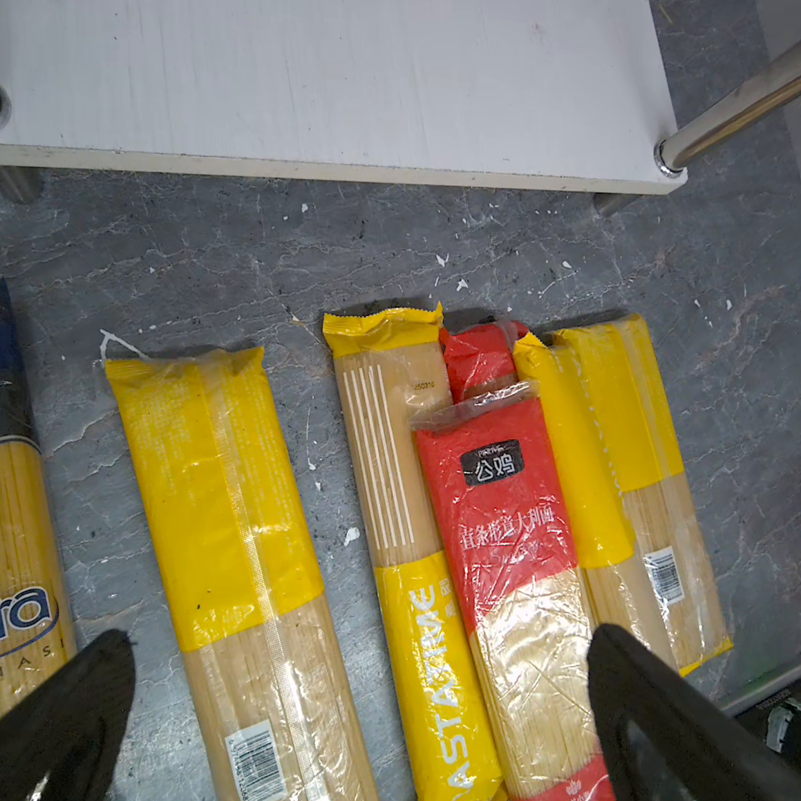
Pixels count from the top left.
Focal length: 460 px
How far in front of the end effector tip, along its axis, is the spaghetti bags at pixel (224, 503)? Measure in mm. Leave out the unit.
147
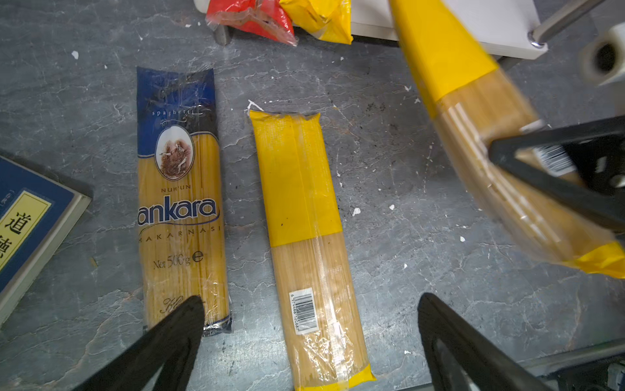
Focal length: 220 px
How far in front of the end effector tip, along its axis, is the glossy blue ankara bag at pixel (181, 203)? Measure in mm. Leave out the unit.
126
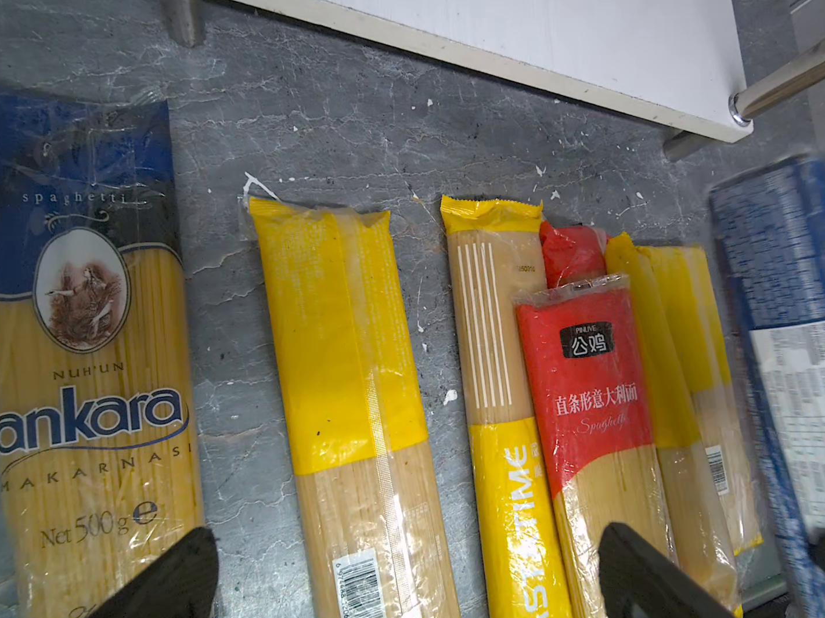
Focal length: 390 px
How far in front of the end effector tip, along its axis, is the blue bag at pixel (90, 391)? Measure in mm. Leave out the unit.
90
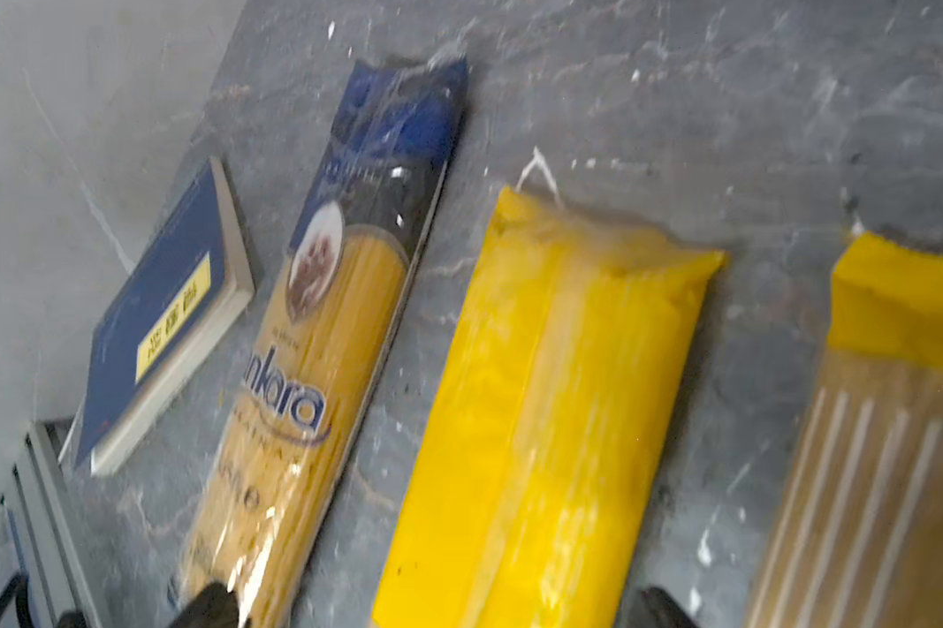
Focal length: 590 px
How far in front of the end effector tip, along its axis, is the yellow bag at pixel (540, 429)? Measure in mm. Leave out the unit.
81
